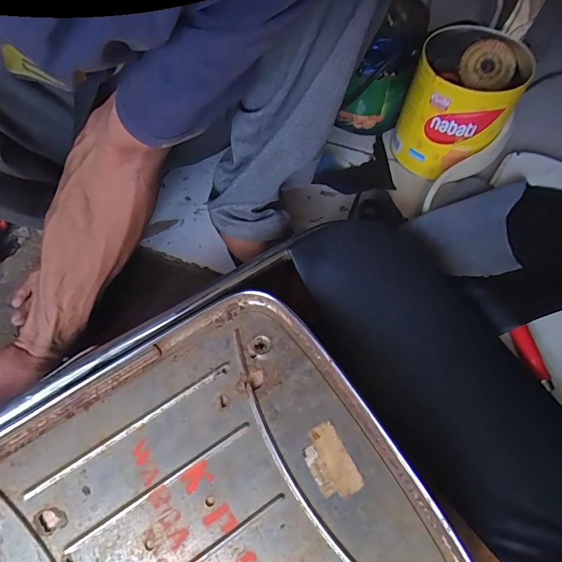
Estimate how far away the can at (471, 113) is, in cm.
58.3
